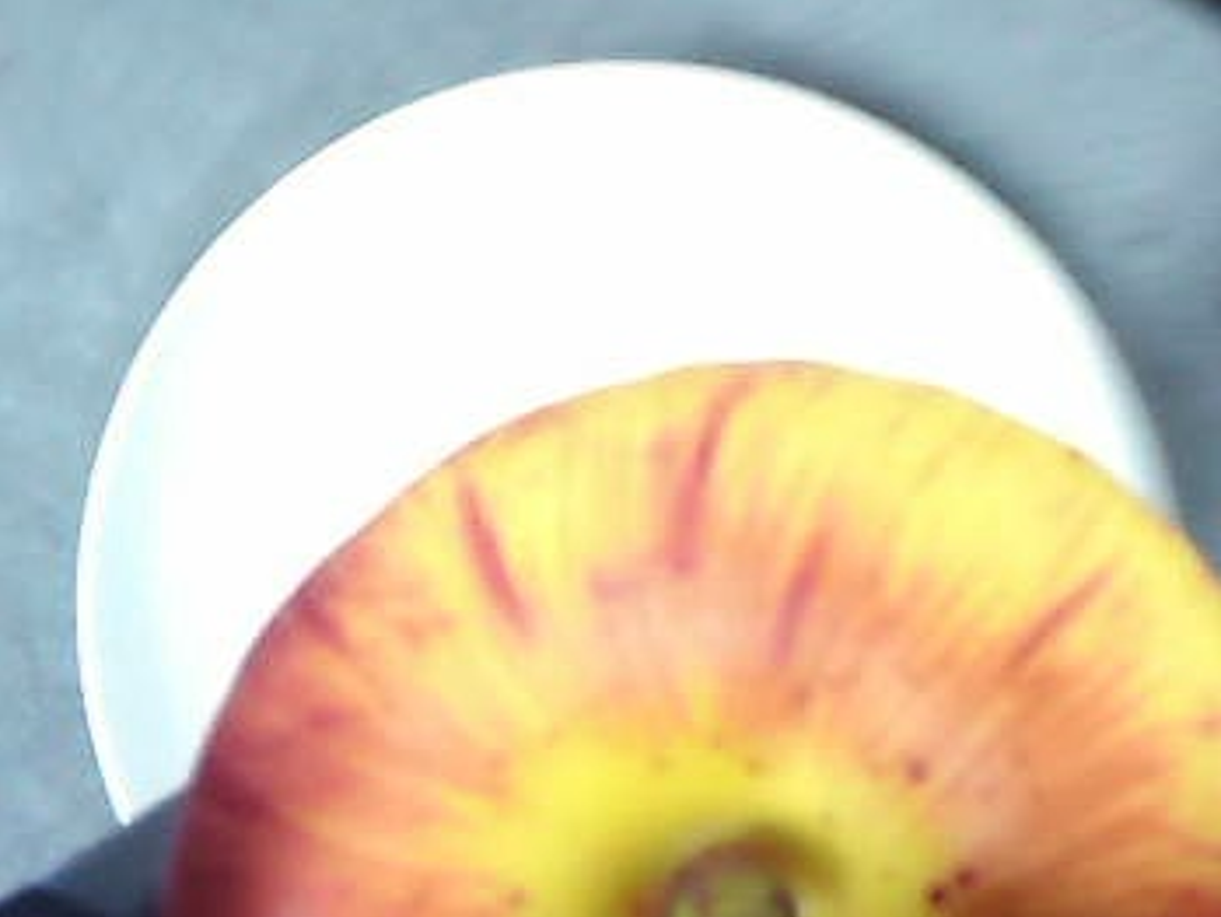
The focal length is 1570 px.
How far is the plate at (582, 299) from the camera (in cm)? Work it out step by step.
Real size ≈ 18.6 cm
Edges: (85, 514), (1031, 232)
Size in the image = √((1031 − 85)² + (514 − 232)²) = 987 px
Distance = focal length × real size ÷ size in the image = 1570 × 18.6 ÷ 987 = 29.6 cm
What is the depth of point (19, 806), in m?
0.322
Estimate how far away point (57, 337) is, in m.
0.327
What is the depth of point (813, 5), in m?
0.322
